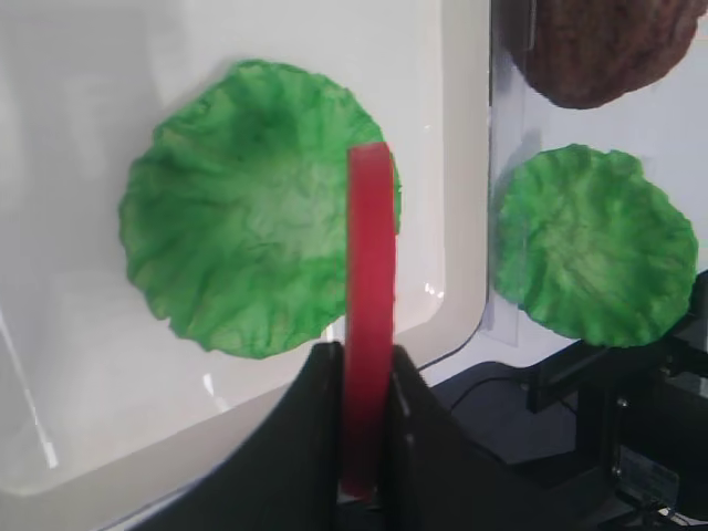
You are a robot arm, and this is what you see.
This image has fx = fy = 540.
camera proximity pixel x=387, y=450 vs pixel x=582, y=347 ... Pixel x=387, y=450.
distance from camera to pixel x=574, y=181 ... 30.6cm.
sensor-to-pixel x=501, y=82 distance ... 27.8cm.
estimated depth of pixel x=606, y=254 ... 30.4cm.
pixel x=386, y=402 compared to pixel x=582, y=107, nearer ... Pixel x=386, y=402.
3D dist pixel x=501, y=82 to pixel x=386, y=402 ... 22.5cm.
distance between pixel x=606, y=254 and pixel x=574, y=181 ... 4.4cm.
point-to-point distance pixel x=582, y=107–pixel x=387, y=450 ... 22.0cm.
